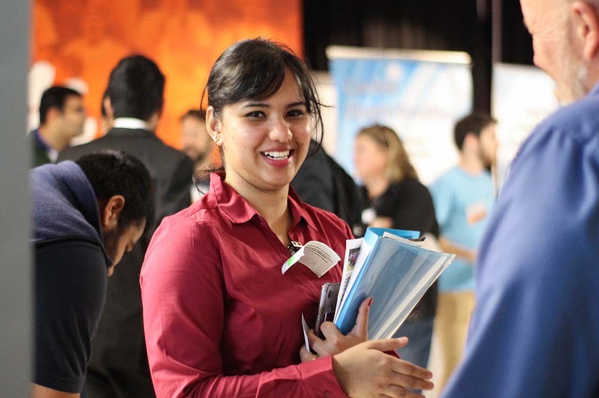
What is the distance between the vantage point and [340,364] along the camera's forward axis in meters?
1.46

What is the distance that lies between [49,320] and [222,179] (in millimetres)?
487

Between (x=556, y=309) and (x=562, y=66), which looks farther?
(x=562, y=66)

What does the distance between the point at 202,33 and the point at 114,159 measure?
4965 millimetres

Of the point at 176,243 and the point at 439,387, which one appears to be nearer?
the point at 176,243

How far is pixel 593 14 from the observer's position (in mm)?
992

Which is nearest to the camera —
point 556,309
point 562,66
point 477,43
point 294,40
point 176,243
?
point 556,309

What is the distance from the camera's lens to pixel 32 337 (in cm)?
92

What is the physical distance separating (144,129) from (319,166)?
73 centimetres

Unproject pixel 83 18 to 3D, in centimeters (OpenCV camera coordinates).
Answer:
(-171, -143, 631)

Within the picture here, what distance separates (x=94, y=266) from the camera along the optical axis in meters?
1.73

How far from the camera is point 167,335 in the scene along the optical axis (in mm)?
1460

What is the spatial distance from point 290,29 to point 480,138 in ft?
8.63

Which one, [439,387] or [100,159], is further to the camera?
[439,387]

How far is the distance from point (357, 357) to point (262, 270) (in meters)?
0.27

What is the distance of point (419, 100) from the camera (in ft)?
26.0

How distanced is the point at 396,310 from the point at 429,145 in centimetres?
658

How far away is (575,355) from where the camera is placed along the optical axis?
34.7 inches

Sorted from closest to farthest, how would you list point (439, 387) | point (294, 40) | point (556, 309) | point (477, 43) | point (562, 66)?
point (556, 309)
point (562, 66)
point (439, 387)
point (294, 40)
point (477, 43)

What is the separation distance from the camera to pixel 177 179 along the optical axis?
10.4 ft

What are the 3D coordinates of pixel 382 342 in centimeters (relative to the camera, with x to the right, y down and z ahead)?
(15, 27, 146)

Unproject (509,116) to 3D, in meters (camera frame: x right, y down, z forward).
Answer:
(2.28, -0.90, 8.60)

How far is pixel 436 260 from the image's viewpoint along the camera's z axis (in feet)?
4.94
